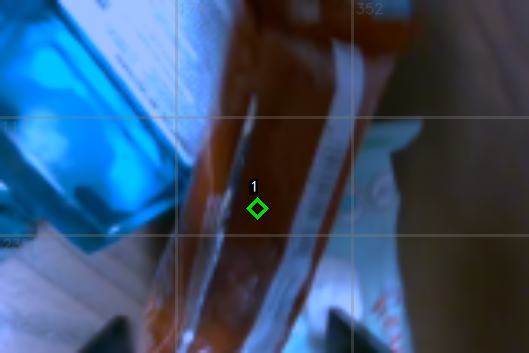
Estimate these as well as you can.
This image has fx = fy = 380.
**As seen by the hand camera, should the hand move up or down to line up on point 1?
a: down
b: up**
b

